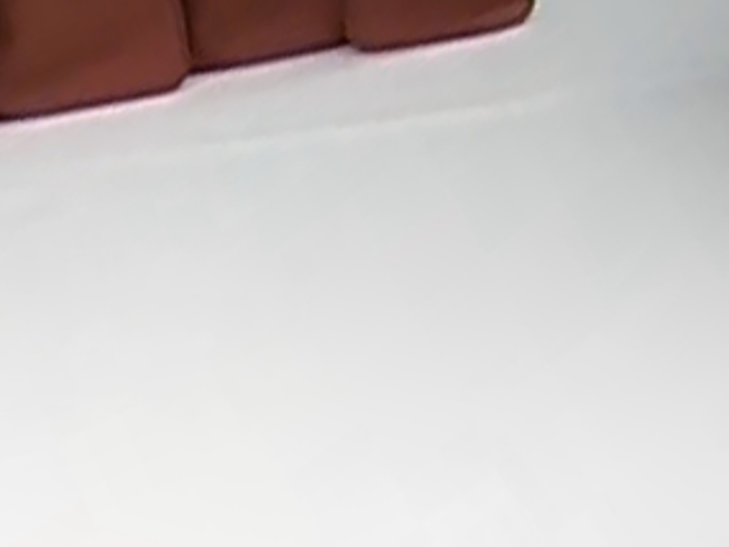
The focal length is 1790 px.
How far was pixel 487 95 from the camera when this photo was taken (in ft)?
3.521

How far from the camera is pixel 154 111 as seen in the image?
1081mm

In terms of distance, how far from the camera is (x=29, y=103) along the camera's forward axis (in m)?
1.051

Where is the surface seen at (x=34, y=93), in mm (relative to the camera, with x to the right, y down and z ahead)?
(-193, -106, 1049)

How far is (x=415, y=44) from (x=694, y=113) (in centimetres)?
20.1

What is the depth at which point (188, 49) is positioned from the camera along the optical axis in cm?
107.4

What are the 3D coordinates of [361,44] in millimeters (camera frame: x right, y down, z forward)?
(-2, -142, 1103)

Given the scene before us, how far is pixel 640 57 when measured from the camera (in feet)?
3.451

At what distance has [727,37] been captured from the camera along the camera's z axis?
1.027m

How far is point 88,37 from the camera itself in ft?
3.397

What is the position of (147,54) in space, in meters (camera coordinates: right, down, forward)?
(-0.128, -0.129, 1.057)

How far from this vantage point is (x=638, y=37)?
1073mm

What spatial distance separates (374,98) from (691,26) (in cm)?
19.6

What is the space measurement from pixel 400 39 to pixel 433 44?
0.030m

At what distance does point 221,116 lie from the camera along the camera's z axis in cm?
108.8
